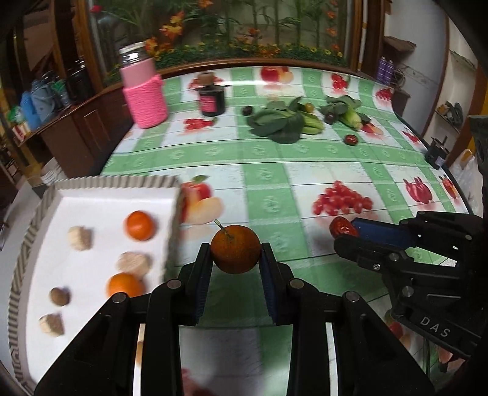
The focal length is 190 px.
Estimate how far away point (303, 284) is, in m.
0.076
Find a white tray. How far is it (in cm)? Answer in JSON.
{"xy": [98, 195], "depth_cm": 20.6}
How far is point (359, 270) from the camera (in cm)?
15.3
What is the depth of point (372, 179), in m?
0.231
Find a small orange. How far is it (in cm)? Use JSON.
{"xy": [235, 253], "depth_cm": 10.1}
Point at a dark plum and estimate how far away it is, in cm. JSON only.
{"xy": [329, 117], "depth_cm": 32.3}
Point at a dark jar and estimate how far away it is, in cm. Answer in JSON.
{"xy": [212, 102], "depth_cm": 33.2}
